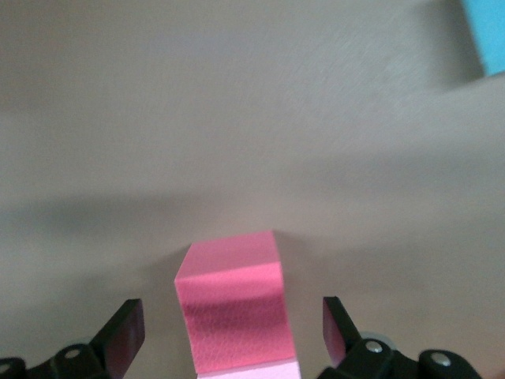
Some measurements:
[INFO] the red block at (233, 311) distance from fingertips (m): 0.007
